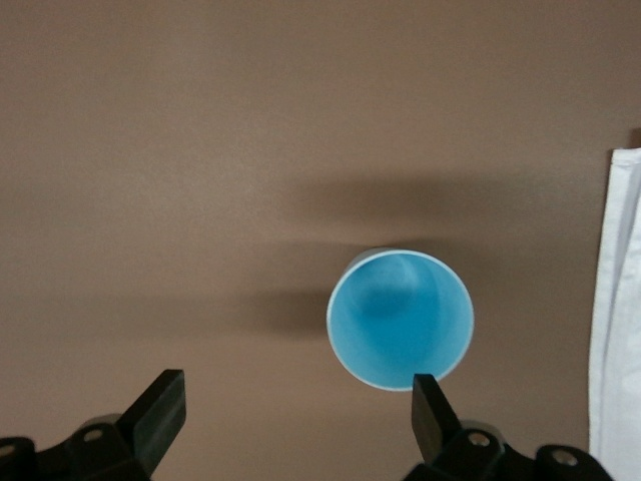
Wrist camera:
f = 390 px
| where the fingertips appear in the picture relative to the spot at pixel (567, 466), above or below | above |
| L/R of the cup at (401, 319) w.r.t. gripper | right |
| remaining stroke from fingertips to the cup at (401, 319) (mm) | 116 |
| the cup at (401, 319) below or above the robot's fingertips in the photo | above |
